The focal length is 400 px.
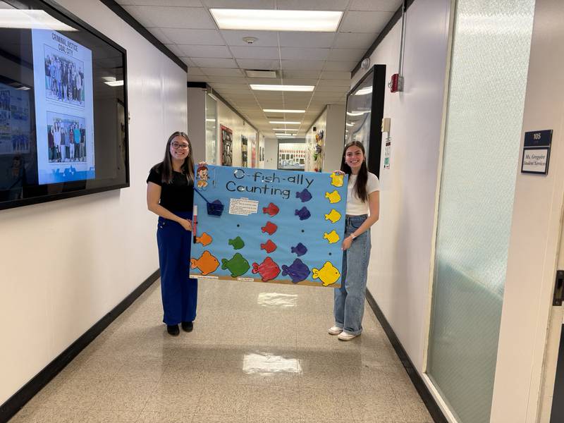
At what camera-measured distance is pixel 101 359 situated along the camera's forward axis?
2709mm

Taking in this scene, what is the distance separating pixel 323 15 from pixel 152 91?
6.32 ft

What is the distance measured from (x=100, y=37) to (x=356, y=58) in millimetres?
3115

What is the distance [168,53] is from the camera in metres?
4.82

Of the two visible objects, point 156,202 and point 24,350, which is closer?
point 24,350

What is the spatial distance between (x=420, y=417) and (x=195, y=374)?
1.37 m

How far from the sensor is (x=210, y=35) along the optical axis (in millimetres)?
4219

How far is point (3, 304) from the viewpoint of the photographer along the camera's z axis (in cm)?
203

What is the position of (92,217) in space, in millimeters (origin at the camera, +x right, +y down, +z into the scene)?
(-1402, 44, 2969)

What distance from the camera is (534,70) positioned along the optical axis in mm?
1347

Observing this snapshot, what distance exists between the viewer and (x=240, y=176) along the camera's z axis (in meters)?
2.81

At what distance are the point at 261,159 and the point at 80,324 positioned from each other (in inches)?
705

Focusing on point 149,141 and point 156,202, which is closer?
point 156,202

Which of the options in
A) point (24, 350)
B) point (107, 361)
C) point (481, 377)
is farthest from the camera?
point (107, 361)

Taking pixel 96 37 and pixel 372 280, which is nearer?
pixel 96 37

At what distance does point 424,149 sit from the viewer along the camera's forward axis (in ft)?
8.22

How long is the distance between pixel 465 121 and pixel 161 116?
3.55 meters

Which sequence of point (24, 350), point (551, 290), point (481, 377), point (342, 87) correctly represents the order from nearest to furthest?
1. point (551, 290)
2. point (481, 377)
3. point (24, 350)
4. point (342, 87)

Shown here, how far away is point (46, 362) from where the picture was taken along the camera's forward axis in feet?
7.88

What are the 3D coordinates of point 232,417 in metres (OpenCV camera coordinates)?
(-0.27, 1.10, 2.15)

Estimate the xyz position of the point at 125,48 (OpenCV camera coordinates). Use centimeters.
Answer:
(-138, -144, 356)

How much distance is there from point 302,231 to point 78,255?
1554 millimetres

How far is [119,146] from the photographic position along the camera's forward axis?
3283 millimetres
